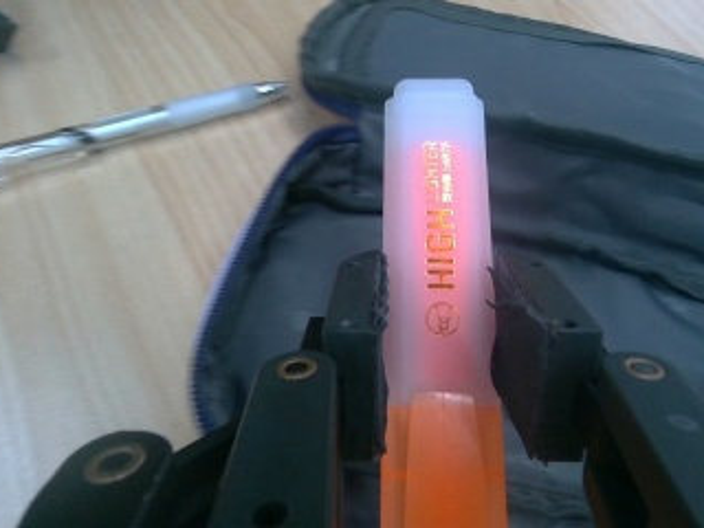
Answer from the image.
> Quick one: depth of the open grey pencil case at column 639, row 232 (metres)?
0.179 m
> In this picture, how far from the camera is the orange highlighter at column 434, row 221 (metres)?
0.101 m
> which of the spot at pixel column 636, row 188 and the spot at pixel column 606, row 438 does the camera see from farther away
The spot at pixel column 636, row 188
> How far does the orange highlighter at column 434, row 221 sit from the open grey pencil case at column 639, row 232 (metres)?
0.124 m
